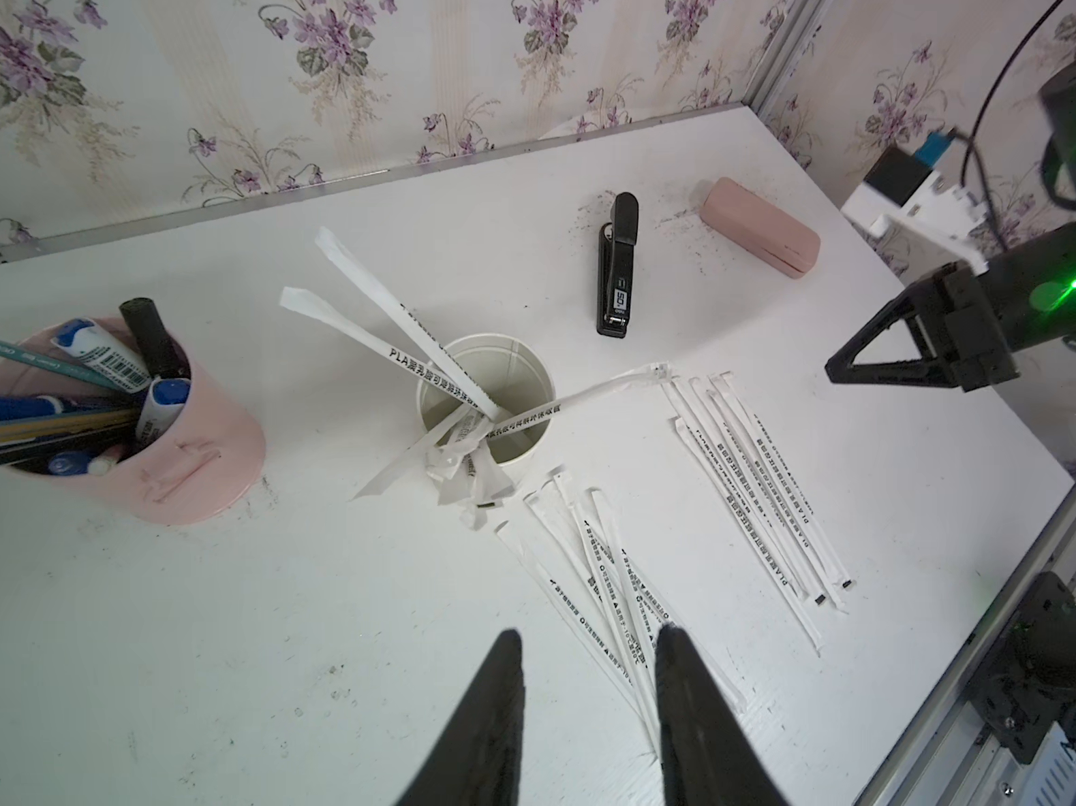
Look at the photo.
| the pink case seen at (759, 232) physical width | 7.2 cm |
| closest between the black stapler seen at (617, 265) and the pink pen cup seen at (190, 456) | The pink pen cup |
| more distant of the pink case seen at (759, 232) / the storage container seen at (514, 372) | The pink case |
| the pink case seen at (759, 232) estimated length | 19.0 cm |
